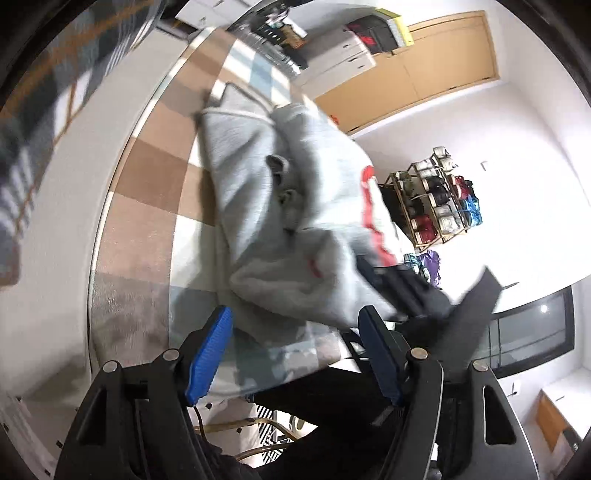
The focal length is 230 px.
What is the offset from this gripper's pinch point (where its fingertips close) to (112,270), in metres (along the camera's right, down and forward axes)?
(-0.148, -0.019, 0.010)

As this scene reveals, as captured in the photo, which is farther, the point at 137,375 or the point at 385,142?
the point at 385,142

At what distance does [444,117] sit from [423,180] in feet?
2.47

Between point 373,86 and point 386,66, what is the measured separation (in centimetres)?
22.4

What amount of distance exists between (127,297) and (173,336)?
0.05m

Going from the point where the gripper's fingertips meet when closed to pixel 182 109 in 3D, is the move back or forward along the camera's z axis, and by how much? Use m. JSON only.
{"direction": "forward", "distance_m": 0.092}

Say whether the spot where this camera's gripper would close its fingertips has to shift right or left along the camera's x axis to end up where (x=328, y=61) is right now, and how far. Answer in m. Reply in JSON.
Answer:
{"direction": "right", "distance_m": 0.181}

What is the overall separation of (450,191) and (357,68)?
93.5 centimetres

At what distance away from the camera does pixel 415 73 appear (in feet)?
3.82

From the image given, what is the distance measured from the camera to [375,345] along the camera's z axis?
0.09 meters

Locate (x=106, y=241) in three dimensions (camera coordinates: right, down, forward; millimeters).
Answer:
(-156, -8, 140)

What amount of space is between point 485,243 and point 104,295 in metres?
1.67

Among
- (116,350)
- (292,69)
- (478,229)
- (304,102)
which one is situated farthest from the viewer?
(478,229)

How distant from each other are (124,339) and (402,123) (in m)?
2.17

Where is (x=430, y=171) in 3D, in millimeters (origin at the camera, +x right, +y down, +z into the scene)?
(885, -521, 1244)

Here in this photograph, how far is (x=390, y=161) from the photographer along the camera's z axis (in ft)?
5.52

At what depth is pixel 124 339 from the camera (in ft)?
0.44

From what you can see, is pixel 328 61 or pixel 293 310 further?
pixel 328 61

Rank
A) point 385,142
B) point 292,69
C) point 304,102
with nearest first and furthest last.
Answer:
point 304,102
point 292,69
point 385,142

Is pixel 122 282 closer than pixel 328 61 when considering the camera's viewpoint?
Yes

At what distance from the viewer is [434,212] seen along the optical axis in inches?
48.71

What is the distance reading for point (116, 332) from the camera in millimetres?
130

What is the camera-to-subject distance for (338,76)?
1.02 meters

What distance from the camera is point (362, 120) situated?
5.688 ft

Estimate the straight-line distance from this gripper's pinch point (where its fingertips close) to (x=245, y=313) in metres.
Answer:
0.08

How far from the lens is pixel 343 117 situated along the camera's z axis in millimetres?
1704

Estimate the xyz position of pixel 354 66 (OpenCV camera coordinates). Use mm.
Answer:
(331, -1051, 945)
